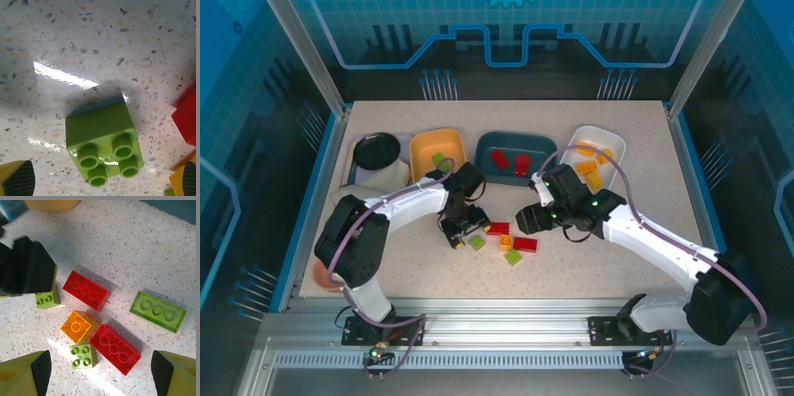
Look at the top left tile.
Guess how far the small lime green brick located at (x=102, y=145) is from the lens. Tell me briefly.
It's roughly 10.1 cm from the lens.

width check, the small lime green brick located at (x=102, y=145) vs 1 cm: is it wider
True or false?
true

